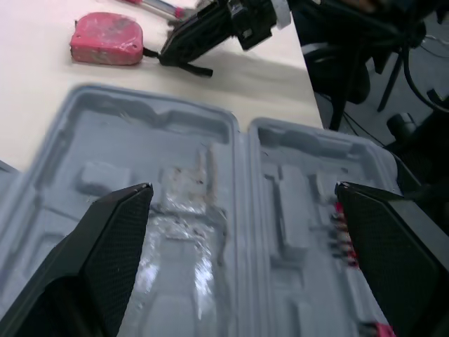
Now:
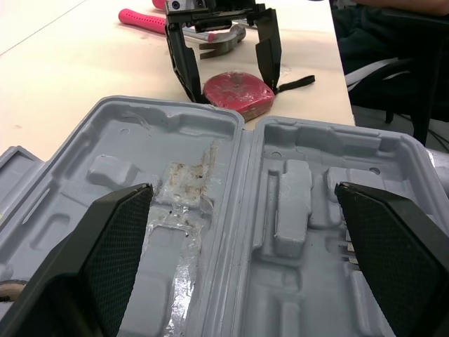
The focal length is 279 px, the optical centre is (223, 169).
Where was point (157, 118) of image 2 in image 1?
[141, 111]
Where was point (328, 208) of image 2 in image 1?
[318, 211]
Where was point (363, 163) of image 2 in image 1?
[336, 164]
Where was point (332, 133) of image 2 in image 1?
[315, 138]
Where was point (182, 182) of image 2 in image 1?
[184, 189]
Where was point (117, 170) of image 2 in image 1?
[115, 179]
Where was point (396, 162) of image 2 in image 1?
[360, 163]
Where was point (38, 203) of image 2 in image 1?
[23, 223]
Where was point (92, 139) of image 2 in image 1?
[68, 136]
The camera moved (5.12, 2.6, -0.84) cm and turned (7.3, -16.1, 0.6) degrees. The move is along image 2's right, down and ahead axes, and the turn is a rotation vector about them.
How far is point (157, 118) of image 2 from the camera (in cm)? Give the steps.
Same point in image 1: (141, 111)
Lens distortion: small
With the camera's turn undone = (141, 111) rotated by (-7.3, 16.1, -0.6) degrees = (222, 150)
Disparity in x = 222 - 157 = 65 px
Pixels from centre = 222 - 223 = -1 px
Depth = (focal length * move right - pixels from centre * move ahead) / disparity = (279 * 5.12 - (-1) * (-0.84)) / 65 = (1428.48 - 0.84) / 65 = 1427.64 / 65 = 22.0 cm
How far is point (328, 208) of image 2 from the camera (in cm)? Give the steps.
Same point in image 1: (318, 211)
Lens distortion: small
With the camera's turn undone = (318, 211) rotated by (-7.3, 16.1, -0.6) degrees = (423, 257)
Disparity in x = 423 - 328 = 95 px
Pixels from centre = 423 - 223 = 200 px
Depth = (focal length * move right - pixels from centre * move ahead) / disparity = (279 * 5.12 - 200 * (-0.84)) / 95 = (1428.48 - (-168)) / 95 = 1596.48 / 95 = 16.8 cm
